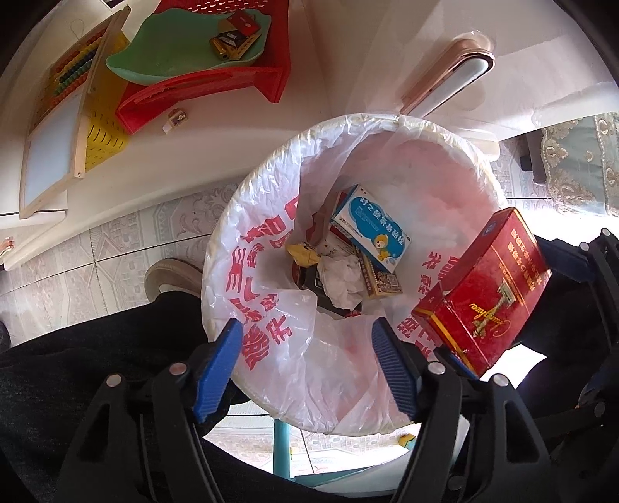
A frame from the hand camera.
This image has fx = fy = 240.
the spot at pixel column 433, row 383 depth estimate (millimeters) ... 64
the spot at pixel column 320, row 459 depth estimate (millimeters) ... 492
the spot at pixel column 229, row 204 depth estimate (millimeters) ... 130
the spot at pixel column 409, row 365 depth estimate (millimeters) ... 74
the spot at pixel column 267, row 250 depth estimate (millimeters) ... 221
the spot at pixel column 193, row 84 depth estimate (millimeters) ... 162
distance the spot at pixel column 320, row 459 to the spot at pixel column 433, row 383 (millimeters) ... 671
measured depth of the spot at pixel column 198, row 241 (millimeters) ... 380
